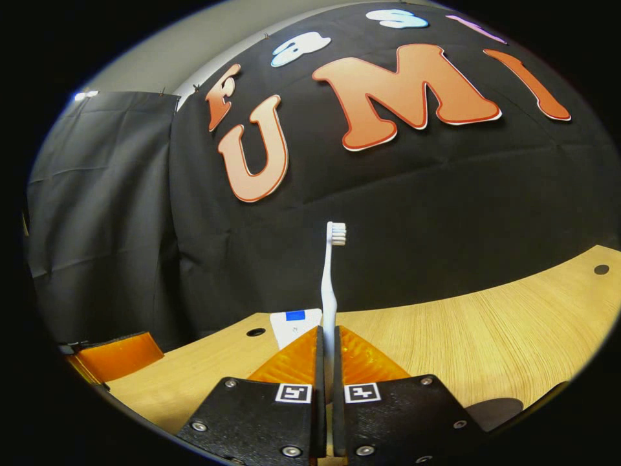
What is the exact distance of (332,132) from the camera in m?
0.416

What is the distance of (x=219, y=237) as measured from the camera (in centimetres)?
67.6

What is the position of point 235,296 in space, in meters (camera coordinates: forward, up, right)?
(0.650, -0.245, -0.263)

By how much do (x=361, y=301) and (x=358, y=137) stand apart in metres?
0.438

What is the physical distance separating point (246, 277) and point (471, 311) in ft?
2.121

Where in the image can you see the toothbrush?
[330,285]

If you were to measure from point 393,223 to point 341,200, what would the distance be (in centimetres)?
12.8

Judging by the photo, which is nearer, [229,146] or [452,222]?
[452,222]

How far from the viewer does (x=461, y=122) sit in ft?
0.873

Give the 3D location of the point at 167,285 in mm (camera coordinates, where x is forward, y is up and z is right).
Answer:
(615, -215, -541)

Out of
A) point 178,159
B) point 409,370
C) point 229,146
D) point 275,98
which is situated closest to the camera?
point 409,370

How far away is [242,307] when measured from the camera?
64.7 centimetres

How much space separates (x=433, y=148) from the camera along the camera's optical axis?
31.8cm

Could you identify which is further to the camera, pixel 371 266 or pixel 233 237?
pixel 233 237

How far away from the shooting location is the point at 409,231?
387mm

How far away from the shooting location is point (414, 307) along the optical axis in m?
0.405

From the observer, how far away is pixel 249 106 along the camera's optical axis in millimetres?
540

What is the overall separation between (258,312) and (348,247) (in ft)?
1.420

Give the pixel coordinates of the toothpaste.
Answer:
(294, 325)
